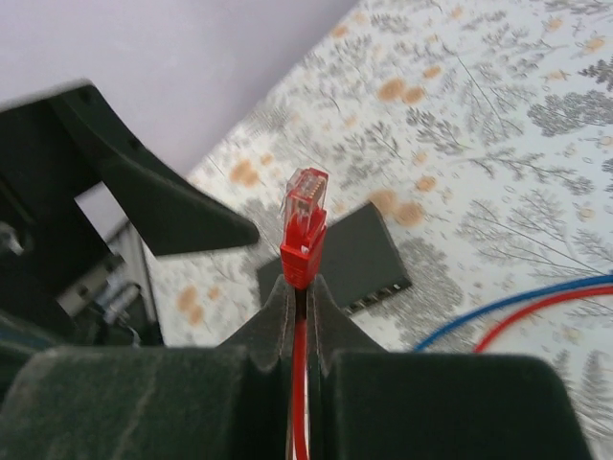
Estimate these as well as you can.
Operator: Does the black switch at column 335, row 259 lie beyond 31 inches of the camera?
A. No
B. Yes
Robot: A
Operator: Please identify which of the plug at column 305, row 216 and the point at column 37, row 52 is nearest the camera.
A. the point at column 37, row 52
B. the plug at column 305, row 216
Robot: B
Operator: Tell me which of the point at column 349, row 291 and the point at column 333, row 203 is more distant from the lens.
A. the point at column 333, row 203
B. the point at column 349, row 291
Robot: A
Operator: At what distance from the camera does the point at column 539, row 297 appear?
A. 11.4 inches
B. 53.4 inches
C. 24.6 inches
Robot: A
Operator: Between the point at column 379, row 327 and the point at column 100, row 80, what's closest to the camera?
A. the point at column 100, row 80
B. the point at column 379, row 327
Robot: B
